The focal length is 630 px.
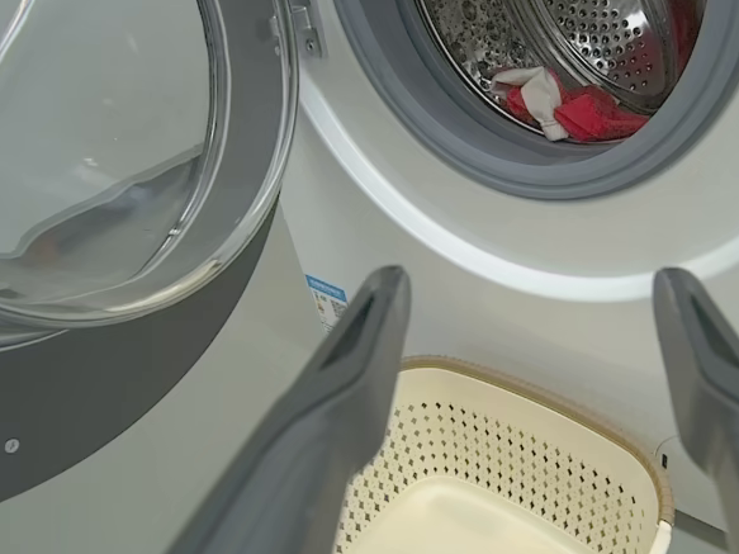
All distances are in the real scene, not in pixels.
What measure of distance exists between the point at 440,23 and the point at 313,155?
0.158m

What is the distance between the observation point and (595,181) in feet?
1.302

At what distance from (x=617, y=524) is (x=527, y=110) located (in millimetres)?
337

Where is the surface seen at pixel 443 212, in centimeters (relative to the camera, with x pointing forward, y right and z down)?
(52.0, 6.0, -5.5)

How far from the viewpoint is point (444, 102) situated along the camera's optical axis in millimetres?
497

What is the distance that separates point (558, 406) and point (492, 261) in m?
0.129

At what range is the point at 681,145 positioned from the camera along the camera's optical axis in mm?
341

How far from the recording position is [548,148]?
0.469m

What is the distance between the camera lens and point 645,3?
0.645 meters

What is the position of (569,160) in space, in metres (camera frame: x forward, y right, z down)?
(0.414, 0.136, -0.082)

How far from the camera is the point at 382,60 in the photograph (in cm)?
48.4

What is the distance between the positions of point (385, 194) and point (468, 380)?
6.91 inches

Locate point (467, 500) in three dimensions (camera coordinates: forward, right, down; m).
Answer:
(0.582, 0.090, 0.208)

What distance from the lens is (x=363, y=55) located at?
48.8 cm

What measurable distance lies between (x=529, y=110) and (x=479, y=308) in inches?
6.58

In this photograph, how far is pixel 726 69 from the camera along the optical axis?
11.88 inches

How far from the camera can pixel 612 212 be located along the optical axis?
1.321 ft

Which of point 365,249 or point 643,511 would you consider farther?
point 365,249

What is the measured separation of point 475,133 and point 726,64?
208 millimetres
